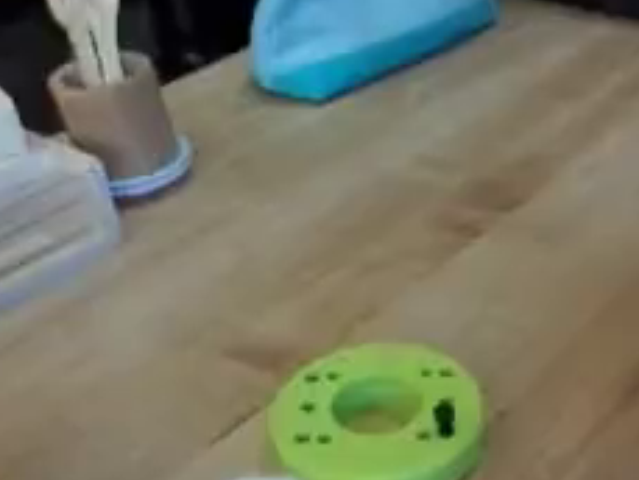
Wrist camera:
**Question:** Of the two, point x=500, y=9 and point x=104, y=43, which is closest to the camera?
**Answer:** Point x=104, y=43

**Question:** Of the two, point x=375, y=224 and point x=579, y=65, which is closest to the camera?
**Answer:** Point x=375, y=224

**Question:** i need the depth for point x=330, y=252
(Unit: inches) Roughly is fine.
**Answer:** 22 in

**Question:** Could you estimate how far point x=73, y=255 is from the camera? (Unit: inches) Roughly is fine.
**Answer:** 22 in

